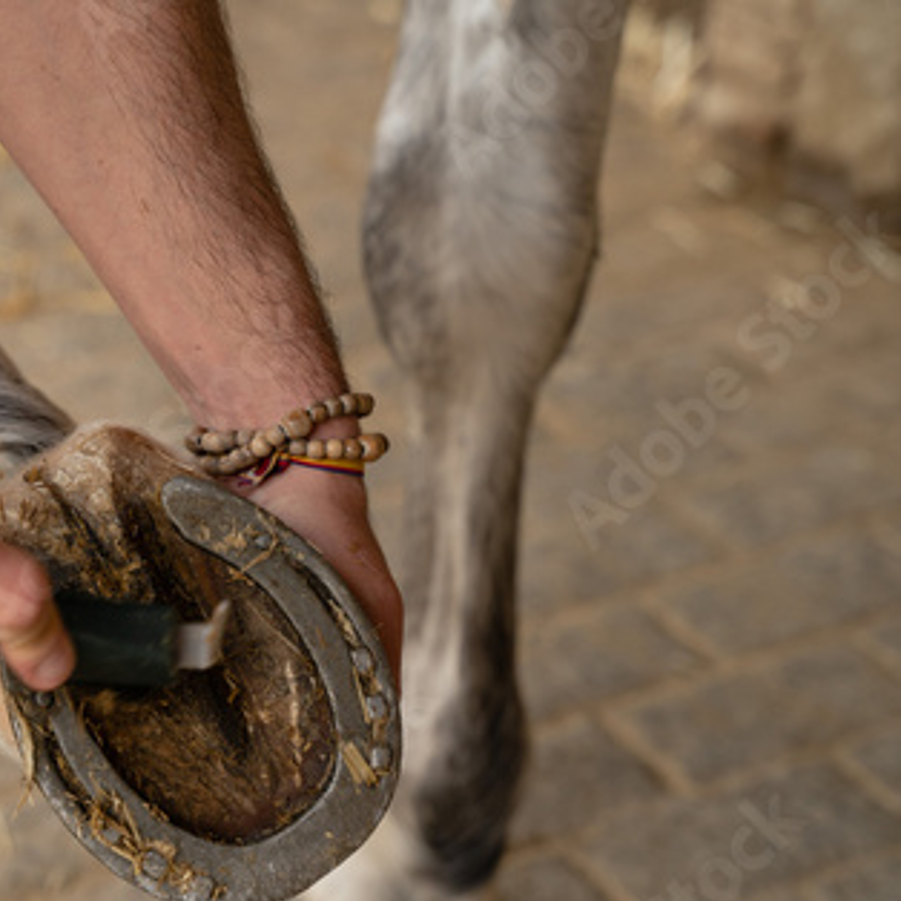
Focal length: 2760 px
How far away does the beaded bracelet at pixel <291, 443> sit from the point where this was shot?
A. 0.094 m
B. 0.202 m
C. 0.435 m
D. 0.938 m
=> D
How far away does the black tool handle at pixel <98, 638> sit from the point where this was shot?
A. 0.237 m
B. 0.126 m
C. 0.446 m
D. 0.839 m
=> D
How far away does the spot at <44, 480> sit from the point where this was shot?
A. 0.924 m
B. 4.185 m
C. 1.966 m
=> A
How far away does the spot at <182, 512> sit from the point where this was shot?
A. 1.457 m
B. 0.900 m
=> B
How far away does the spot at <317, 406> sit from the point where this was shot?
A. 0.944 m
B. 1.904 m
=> A
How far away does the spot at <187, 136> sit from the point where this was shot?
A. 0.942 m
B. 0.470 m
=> A
